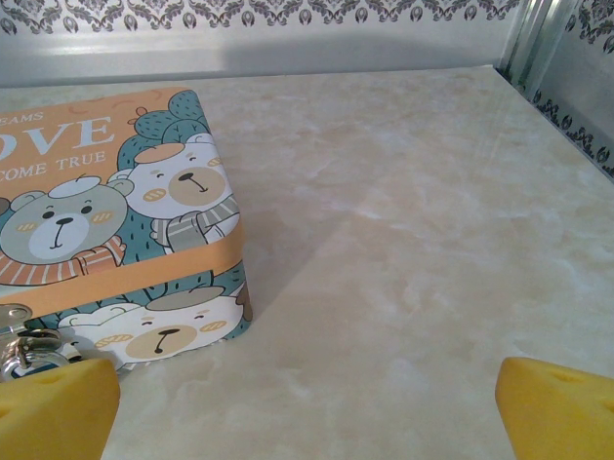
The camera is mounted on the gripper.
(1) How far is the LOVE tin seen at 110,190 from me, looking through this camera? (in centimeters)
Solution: 15.4
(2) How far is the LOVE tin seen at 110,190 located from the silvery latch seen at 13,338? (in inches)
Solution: 2.5
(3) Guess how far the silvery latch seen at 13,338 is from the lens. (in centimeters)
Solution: 13.4
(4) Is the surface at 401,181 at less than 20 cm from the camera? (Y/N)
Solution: N
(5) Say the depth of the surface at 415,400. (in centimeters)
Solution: 16.7
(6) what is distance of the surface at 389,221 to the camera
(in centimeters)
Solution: 24.7
